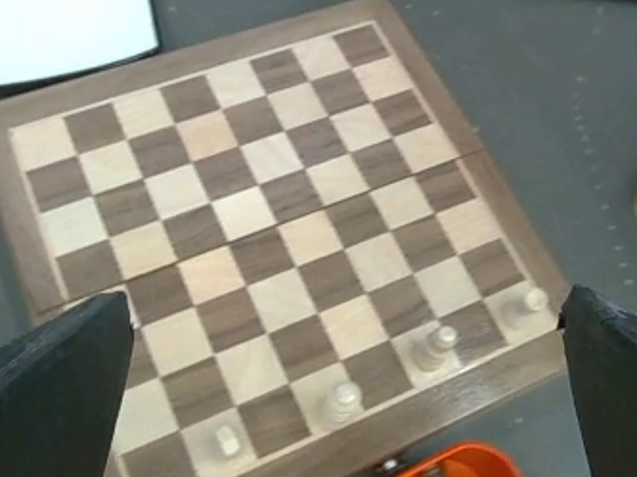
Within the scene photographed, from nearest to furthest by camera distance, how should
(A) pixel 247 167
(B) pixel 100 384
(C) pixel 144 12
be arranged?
(B) pixel 100 384 → (A) pixel 247 167 → (C) pixel 144 12

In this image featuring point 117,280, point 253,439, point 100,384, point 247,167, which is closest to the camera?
point 100,384

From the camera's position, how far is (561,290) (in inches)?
17.39

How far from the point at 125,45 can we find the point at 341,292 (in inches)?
8.76

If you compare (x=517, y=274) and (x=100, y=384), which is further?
(x=517, y=274)

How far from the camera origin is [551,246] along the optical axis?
18.96 inches

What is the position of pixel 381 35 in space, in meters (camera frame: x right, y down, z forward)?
(0.044, -0.140, 0.512)

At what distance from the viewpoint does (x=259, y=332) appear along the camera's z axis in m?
0.413

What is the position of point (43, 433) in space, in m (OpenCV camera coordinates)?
(-0.040, 0.028, 0.110)

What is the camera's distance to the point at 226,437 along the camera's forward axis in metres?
0.355

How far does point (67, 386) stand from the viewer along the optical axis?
0.119 m

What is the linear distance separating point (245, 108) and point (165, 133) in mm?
53

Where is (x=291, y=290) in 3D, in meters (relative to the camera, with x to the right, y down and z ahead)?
(-0.015, 0.029, 0.426)

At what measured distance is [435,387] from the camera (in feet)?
1.344

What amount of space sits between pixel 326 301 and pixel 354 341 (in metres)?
0.028

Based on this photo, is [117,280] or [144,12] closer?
[117,280]

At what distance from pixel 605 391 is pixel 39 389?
89 millimetres

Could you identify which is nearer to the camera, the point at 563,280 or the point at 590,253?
the point at 563,280

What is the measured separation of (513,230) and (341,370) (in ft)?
0.456

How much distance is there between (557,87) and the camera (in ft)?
1.767

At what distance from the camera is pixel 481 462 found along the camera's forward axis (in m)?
0.389

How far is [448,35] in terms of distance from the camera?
0.550 meters

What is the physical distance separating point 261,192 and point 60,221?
0.382 ft
